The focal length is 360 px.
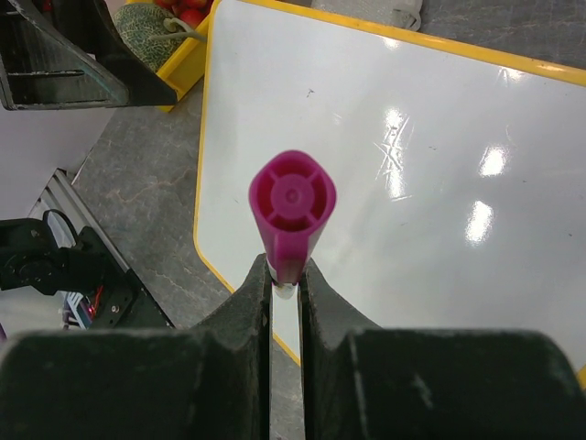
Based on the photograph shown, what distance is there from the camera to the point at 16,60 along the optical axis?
0.253 meters

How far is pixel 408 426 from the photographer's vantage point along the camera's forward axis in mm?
30

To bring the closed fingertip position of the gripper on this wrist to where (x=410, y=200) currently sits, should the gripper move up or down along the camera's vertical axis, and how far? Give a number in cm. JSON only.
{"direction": "up", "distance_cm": 3.0}

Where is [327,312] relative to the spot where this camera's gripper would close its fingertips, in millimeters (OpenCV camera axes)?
(11, 5, -60)

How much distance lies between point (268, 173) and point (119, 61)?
0.355 meters

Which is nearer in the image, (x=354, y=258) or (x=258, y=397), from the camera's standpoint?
(x=258, y=397)

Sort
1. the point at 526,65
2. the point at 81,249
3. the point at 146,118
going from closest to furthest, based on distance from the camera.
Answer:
the point at 526,65
the point at 81,249
the point at 146,118

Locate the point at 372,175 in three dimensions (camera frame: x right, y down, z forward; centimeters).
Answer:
(5.1, -2.8, 22.6)

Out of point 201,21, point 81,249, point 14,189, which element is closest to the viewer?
point 201,21

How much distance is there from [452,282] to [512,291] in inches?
1.20

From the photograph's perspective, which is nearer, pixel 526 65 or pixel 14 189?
pixel 526 65

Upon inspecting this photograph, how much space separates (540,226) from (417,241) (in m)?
0.064

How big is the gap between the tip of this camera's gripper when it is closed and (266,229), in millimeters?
83

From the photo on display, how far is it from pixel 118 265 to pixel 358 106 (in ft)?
1.528

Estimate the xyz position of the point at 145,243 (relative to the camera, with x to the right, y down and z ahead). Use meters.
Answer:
(-0.217, 0.034, 0.530)

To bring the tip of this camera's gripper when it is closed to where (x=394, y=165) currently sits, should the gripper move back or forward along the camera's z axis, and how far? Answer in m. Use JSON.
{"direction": "forward", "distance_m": 0.064}

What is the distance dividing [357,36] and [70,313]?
0.603m

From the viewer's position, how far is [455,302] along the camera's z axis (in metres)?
0.203

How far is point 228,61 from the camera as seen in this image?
1.010 feet

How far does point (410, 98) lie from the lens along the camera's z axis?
19.6 centimetres

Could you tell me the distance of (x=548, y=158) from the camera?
155mm

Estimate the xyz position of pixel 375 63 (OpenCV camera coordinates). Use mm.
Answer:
(49, -91, 206)

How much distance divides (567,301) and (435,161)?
0.294 ft

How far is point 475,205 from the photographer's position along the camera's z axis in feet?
0.601

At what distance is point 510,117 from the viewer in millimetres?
163

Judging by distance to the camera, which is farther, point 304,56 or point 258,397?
point 304,56

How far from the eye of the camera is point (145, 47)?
49.8cm
